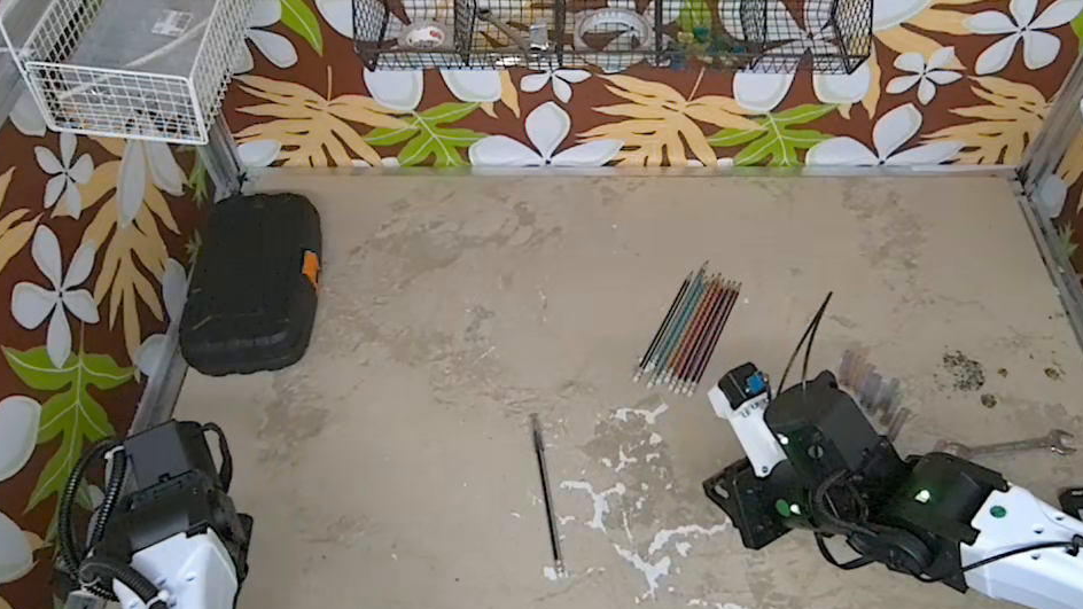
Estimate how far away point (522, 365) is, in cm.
102.3
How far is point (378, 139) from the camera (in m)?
1.23
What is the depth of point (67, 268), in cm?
89.3
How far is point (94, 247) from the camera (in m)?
0.94
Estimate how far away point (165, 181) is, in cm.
110.0
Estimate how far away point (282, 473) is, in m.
0.94
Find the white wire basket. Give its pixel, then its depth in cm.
(117, 59), 83.0 cm
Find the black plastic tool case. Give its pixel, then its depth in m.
(252, 290), 1.019 m
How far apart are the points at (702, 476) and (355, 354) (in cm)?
44.6
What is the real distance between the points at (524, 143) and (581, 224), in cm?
16.0
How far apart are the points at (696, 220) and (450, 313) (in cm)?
36.9
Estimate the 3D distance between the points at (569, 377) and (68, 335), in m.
0.55
